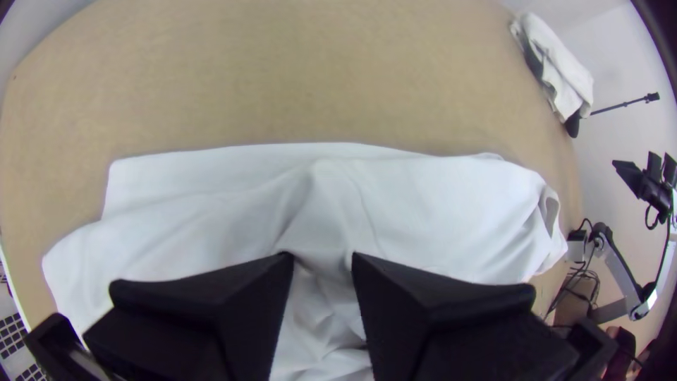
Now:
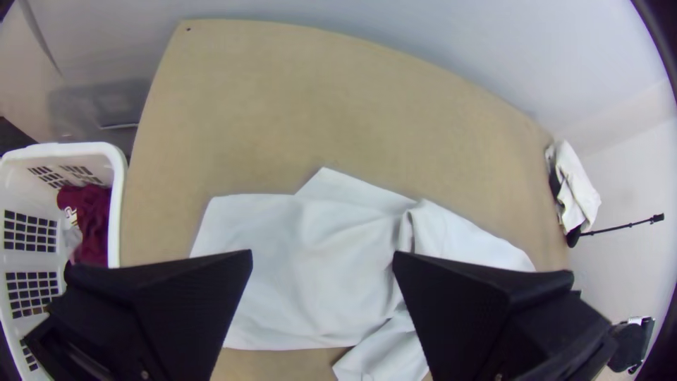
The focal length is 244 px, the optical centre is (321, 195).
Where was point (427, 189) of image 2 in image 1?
[317, 112]
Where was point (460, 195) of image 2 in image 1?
[391, 103]
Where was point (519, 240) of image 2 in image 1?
[512, 146]
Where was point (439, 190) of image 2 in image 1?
[344, 106]
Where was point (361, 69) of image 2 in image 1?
out of view
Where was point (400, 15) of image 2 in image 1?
out of view
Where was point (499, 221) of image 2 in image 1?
[476, 127]
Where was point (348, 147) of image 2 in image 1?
[153, 107]
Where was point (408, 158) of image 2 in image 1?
[265, 75]
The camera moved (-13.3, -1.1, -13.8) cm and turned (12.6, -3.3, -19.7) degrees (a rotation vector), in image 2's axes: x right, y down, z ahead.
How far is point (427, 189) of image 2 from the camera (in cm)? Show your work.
In image 1: (317, 112)
Lens distortion: too large to triangulate
Depth by eye: about 33.5 cm
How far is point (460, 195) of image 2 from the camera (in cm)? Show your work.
In image 1: (391, 103)
Lens distortion: too large to triangulate
Depth by eye: about 35.5 cm
